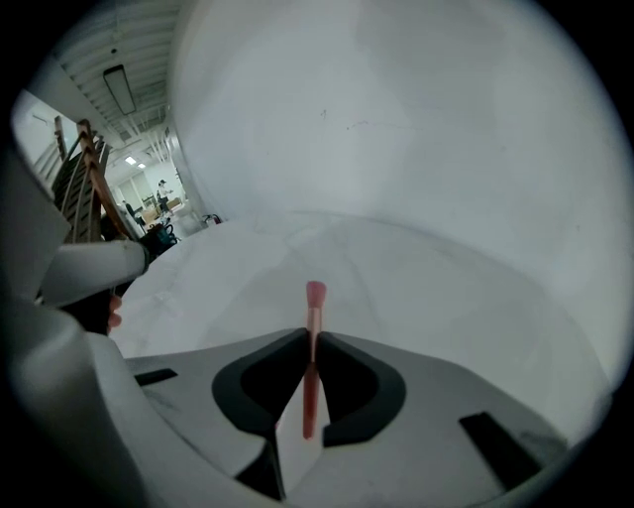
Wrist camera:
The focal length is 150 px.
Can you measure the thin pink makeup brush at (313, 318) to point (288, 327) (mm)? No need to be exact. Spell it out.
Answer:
fifty-one millimetres
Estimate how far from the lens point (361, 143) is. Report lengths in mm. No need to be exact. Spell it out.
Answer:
two hundred thirty-three millimetres
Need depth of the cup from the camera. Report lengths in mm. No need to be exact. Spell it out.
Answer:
not found
